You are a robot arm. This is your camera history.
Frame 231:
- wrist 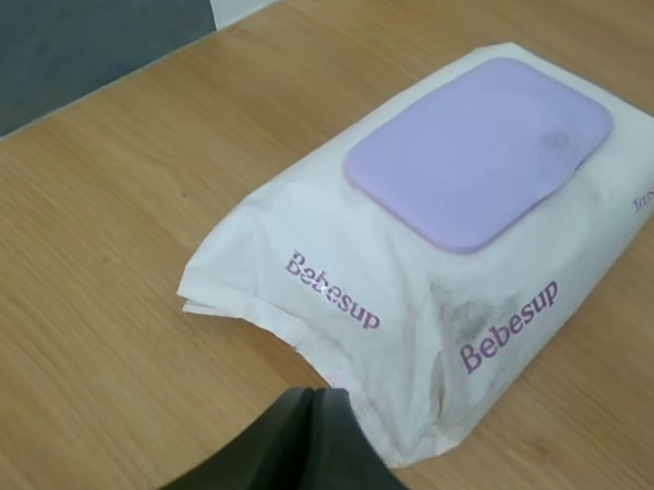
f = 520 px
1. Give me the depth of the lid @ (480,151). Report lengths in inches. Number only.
7.8
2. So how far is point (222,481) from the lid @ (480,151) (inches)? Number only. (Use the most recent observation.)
6.3
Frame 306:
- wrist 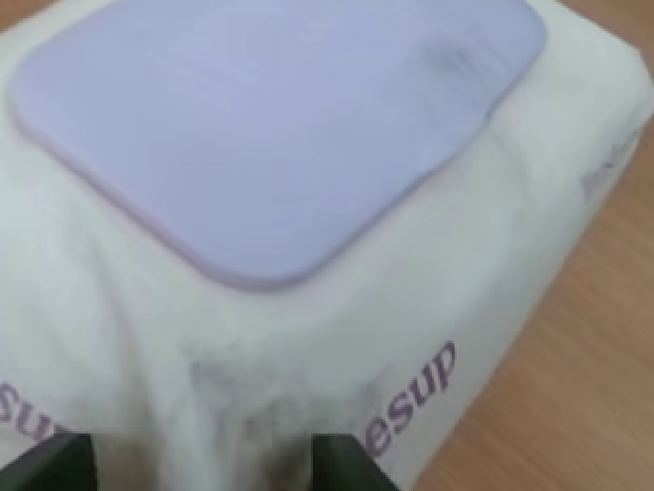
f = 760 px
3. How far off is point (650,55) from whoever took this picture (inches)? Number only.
12.5
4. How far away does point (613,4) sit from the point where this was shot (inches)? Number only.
13.1
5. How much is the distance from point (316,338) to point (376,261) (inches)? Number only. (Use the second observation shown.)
0.7
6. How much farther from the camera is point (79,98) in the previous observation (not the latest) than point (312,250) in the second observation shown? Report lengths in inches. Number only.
8.3
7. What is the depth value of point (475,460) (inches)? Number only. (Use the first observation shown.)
8.1
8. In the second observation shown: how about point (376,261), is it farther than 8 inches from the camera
no
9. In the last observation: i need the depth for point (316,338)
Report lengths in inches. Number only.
4.7
